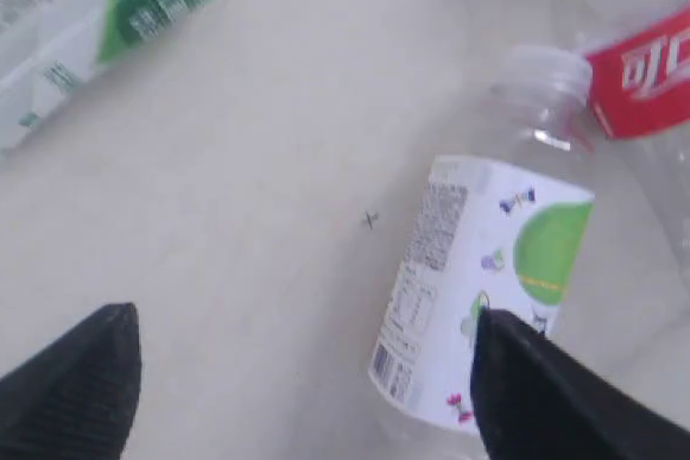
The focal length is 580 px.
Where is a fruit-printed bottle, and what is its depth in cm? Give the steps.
Position in the image: (488, 279)
Opposite edges: (433, 431), (557, 50)
Size in the image = sqrt((557 - 433)**2 + (431 - 50)**2) = 401 px
Physical size ~ 17.0 cm
Depth = focal length * physical size / size in the image = 580 * 17.0 / 401 = 24.6 cm
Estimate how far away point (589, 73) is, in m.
0.259
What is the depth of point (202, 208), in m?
0.278
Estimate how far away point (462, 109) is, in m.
0.292
